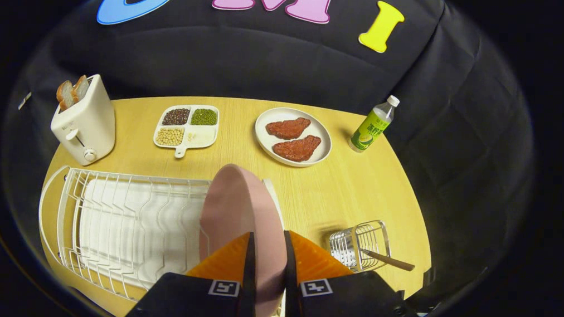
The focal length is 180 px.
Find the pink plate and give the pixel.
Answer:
(239, 214)

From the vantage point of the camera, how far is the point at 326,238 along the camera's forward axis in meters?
0.327

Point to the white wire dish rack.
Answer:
(127, 225)

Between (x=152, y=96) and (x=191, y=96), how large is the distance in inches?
6.41

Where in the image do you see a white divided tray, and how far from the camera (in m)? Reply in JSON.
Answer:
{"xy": [208, 137], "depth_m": 0.392}

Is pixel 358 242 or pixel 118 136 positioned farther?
pixel 118 136

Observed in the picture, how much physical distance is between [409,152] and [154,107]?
1.168 meters

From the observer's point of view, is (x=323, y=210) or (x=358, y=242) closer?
(x=358, y=242)

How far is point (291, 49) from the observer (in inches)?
18.93

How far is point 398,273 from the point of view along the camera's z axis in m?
0.294

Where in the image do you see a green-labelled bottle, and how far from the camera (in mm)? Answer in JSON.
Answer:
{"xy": [372, 125], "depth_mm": 433}

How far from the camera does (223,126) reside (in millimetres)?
440

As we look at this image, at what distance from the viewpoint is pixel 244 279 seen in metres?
0.073

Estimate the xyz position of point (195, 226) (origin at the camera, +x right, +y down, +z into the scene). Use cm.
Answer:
(-14.9, 13.6, 27.2)

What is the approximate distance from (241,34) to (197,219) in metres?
0.543

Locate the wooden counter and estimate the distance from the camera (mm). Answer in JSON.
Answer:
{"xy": [357, 186], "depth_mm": 435}

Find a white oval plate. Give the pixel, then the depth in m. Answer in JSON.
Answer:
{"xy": [323, 142], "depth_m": 0.476}

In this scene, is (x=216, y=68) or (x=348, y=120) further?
(x=348, y=120)

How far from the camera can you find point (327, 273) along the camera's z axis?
7.7 cm

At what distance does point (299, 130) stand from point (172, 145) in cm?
31.8

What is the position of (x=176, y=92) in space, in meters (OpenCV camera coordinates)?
(-0.348, -0.256, 0.498)

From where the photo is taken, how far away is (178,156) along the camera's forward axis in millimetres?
340

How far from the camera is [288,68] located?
544 mm
